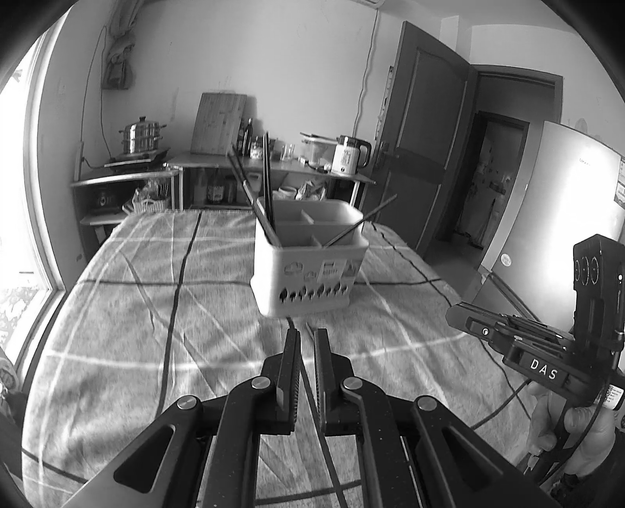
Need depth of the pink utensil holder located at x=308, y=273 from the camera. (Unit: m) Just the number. 0.3
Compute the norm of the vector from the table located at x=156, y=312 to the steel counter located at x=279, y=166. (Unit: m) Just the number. 1.2
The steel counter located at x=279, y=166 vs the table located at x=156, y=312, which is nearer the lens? table
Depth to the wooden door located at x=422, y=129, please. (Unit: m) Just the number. 1.3
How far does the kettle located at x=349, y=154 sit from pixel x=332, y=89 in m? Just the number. 0.6
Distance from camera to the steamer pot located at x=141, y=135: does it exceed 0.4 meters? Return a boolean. True
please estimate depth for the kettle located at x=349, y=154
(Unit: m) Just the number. 1.2
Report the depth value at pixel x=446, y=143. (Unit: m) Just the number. 1.4
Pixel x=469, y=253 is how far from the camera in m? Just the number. 2.9
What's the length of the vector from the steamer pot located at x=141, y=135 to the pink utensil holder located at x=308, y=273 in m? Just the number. 1.4
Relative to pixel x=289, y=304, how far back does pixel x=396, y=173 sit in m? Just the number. 1.1
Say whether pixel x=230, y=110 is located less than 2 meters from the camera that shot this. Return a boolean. True
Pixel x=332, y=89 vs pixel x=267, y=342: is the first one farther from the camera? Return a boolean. True
